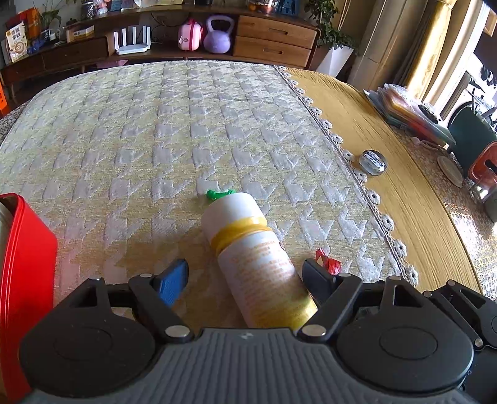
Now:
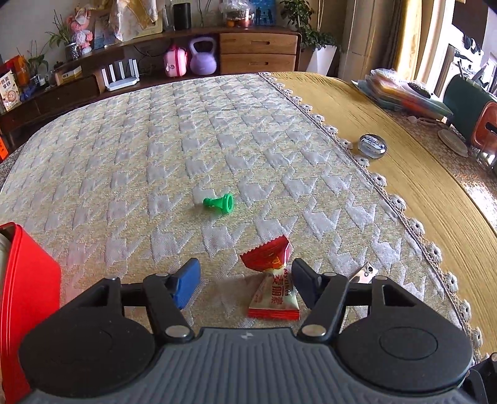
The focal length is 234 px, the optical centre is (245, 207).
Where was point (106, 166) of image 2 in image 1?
[111, 140]
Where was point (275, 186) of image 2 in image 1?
[276, 188]
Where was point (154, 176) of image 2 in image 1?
[160, 158]
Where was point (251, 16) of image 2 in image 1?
[274, 3]
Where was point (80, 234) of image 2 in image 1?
[80, 207]
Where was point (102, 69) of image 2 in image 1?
[115, 32]
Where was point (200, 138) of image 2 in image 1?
[209, 126]
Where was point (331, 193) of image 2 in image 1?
[327, 203]
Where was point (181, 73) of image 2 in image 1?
[193, 48]
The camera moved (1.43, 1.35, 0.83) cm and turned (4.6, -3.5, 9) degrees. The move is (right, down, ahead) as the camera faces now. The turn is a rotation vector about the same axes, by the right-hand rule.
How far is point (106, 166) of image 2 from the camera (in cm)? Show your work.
In image 1: (111, 140)
Lens distortion: too large to triangulate
Depth ≈ 24.0 cm
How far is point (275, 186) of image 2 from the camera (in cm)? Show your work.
In image 1: (276, 188)
Lens distortion: small
Without the rotation = (276, 188) rotated by (-4.6, 3.5, -9) degrees = (289, 201)
Parallax in y = 201 - 186 = 15 px
Pixels from centre = 201 - 207 = -6 px
Depth = (focal length · move down - pixels from centre · move ahead) / parallax = (234 · 1.35 - (-6) · 0.83) / 15 = (315.9 - (-4.98)) / 15 = 320.88 / 15 = 21.4 cm
